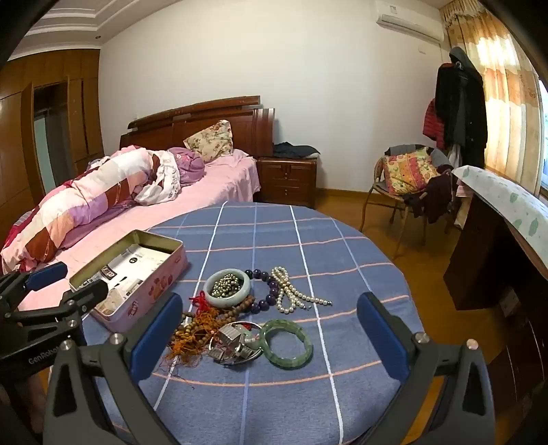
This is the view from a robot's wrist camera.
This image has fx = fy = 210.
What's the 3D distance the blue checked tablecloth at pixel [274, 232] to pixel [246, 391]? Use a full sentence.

The straight-line distance between the blue checked tablecloth at pixel [274, 232] and pixel [246, 391] is 32.7 centimeters.

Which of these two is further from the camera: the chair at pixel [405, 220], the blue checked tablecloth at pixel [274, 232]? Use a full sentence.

Seen from the camera, of the chair at pixel [405, 220] and the blue checked tablecloth at pixel [274, 232] the further one is the chair.

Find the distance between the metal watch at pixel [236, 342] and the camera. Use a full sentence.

Looking through the camera, the metal watch at pixel [236, 342] is about 20.7 centimeters away.

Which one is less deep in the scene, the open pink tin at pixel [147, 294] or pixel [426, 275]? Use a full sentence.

Looking at the open pink tin at pixel [147, 294] and pixel [426, 275], the camera sits closer to the open pink tin at pixel [147, 294].

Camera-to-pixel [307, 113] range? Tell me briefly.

Pixel [307, 113] sits 180.9 centimeters from the camera.

